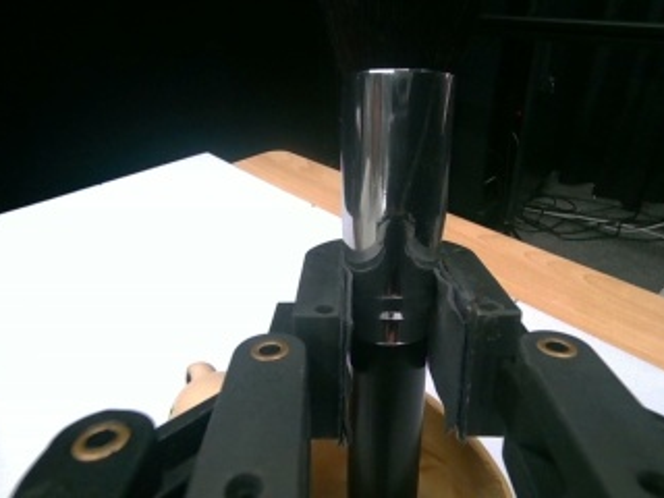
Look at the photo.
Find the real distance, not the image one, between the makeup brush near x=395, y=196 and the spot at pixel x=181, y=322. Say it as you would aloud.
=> twenty-four centimetres
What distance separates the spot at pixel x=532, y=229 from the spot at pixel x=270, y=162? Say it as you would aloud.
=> one hundred thirty-nine centimetres
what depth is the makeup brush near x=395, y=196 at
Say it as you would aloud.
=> eight centimetres
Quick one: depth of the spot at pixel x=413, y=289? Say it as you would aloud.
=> nine centimetres
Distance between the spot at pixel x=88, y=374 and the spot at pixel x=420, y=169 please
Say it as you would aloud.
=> twenty-four centimetres
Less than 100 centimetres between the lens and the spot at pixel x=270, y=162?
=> yes
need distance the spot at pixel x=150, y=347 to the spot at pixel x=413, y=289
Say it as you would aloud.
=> twenty-two centimetres
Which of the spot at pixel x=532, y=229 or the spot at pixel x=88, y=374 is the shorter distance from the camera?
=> the spot at pixel x=88, y=374
